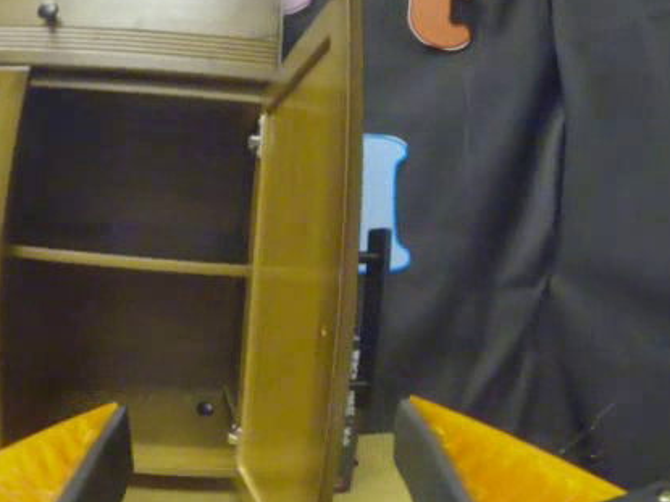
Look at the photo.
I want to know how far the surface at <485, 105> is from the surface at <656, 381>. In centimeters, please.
I'd say 72.7 centimeters.
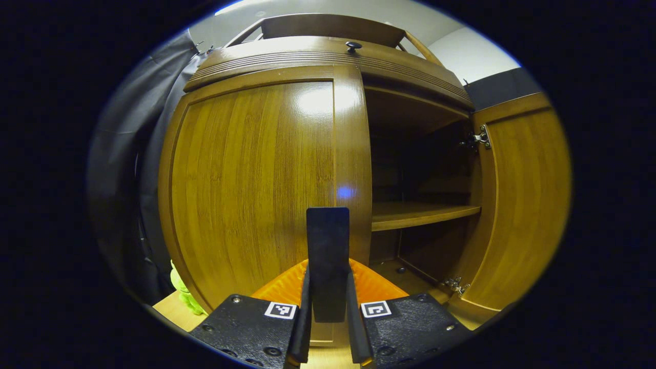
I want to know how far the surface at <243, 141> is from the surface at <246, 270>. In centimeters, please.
I'd say 16.1 centimeters.
